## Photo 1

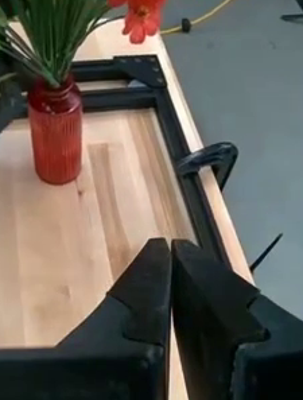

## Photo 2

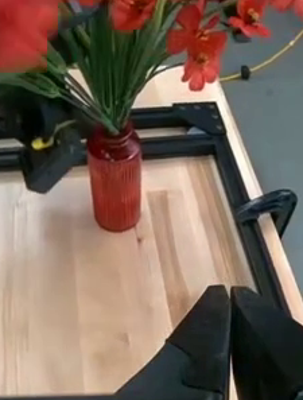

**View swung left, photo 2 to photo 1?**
No

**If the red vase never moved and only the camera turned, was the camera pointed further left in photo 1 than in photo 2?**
No

